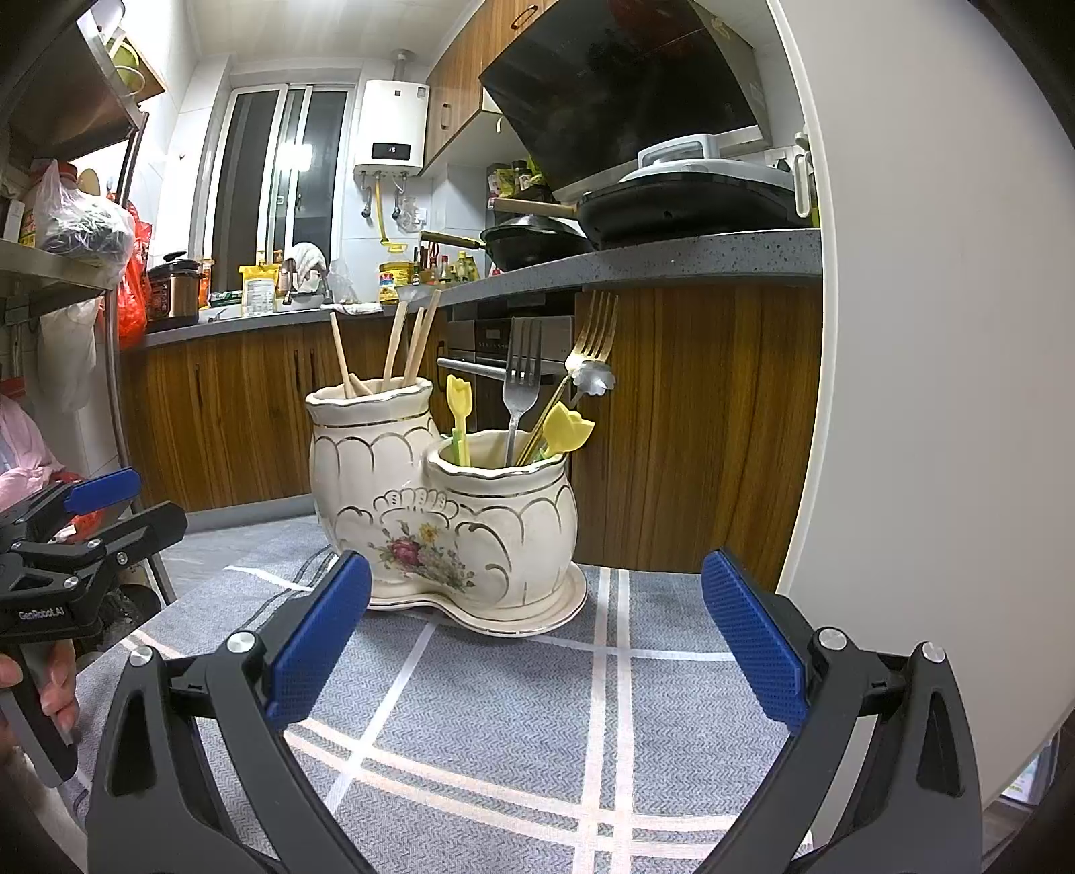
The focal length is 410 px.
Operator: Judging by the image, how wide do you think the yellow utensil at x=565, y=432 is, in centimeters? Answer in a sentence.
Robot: The breadth of the yellow utensil at x=565, y=432 is about 2.2 cm.
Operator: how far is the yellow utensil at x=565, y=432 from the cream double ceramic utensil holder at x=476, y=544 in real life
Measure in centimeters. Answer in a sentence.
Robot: The distance of the cream double ceramic utensil holder at x=476, y=544 from the yellow utensil at x=565, y=432 is about 7.4 cm.
